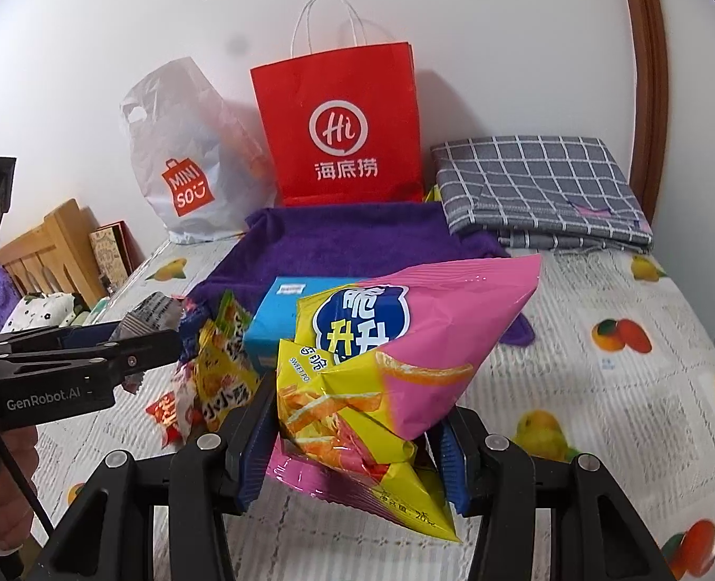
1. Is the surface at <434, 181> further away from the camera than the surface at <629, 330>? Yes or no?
Yes.
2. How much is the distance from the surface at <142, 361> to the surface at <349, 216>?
39.3 cm.
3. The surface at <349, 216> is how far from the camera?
48.4 cm.
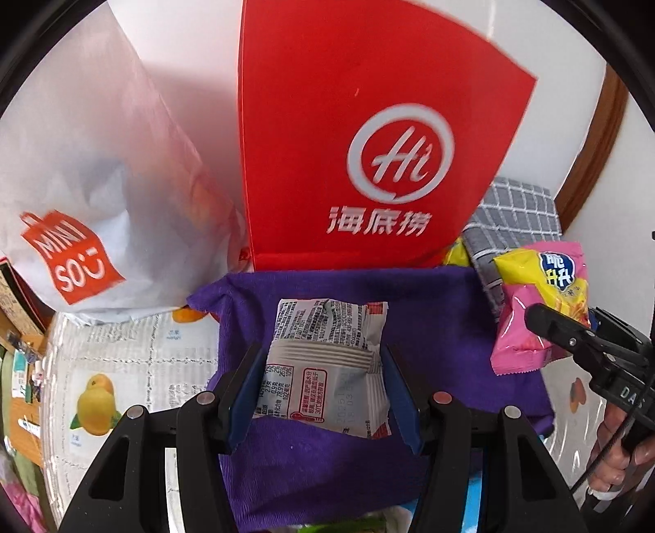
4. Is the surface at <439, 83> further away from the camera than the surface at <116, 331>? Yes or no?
No.
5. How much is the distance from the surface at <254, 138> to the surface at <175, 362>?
19.8 cm.
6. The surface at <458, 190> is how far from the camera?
19.0 cm.
